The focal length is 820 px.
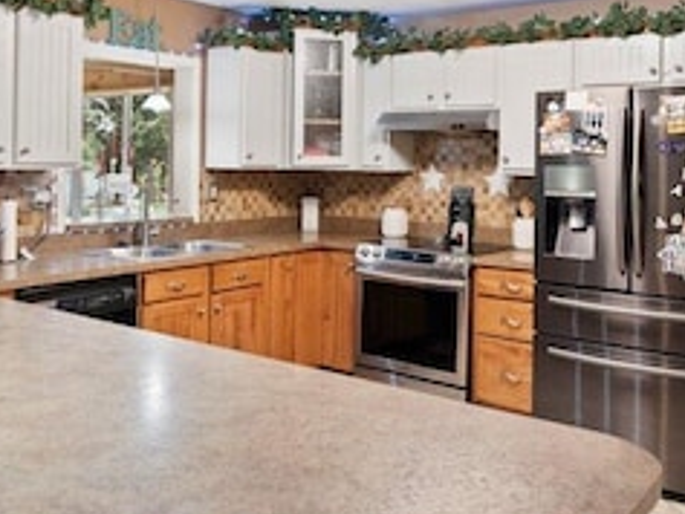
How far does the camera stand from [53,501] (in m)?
1.25

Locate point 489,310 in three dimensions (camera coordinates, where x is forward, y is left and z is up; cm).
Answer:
(419, -74, -25)

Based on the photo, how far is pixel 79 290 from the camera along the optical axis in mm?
3615

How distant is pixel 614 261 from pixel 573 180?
1.31 ft

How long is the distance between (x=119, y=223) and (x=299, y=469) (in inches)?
136

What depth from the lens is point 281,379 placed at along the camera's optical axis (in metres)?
1.89

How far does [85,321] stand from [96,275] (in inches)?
49.8

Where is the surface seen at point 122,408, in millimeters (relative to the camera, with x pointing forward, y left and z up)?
(1679, 434, -290)

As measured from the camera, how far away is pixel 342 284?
4.77 metres

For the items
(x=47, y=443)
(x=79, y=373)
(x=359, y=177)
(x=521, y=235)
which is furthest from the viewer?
(x=359, y=177)

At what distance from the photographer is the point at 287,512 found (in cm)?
122

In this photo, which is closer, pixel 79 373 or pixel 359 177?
pixel 79 373

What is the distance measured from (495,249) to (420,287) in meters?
0.59

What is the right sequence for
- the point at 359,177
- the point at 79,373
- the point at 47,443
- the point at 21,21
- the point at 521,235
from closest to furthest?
the point at 47,443 < the point at 79,373 < the point at 21,21 < the point at 521,235 < the point at 359,177

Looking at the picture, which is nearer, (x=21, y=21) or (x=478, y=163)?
(x=21, y=21)

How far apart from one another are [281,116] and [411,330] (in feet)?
4.98

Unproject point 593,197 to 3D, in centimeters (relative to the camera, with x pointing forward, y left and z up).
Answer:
(369, -113, 28)

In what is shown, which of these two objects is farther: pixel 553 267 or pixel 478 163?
pixel 478 163

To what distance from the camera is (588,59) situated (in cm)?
417

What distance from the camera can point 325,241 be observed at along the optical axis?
5.00 metres

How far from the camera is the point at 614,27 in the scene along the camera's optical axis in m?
4.00

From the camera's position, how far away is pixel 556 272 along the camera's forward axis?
3839 mm

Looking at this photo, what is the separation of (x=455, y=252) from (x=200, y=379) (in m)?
2.77
